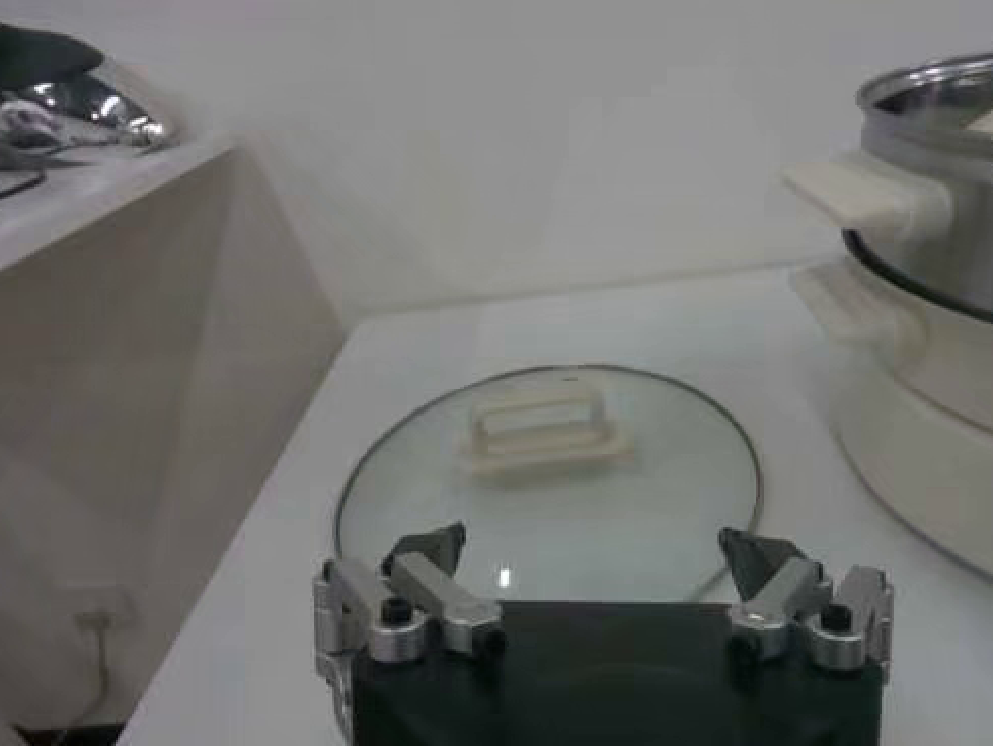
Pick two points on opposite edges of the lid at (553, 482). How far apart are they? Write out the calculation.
Actual size ≈ 27.9 cm
Endpoints: (349, 482), (760, 482)
Size in the image = 760 - 349 = 411 px
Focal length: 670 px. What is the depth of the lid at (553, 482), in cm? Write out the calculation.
Depth = focal length × actual size / size in the image = 670 × 27.9 / 411 = 45.5 cm
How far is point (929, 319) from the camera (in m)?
0.303
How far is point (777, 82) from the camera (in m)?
0.609
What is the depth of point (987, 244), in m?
0.264
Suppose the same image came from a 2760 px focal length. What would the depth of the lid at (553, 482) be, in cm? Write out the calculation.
Depth = focal length × actual size / size in the image = 2760 × 27.9 / 411 = 187.4 cm
